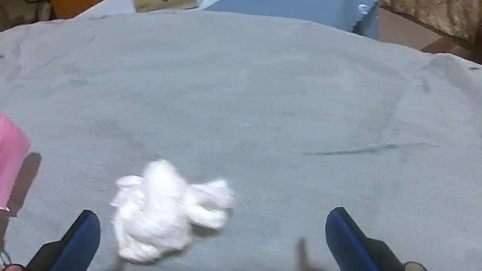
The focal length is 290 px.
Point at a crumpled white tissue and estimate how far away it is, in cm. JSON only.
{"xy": [166, 216], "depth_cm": 13.0}
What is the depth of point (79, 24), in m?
0.51
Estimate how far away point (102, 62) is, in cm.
35.3
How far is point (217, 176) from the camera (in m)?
0.19
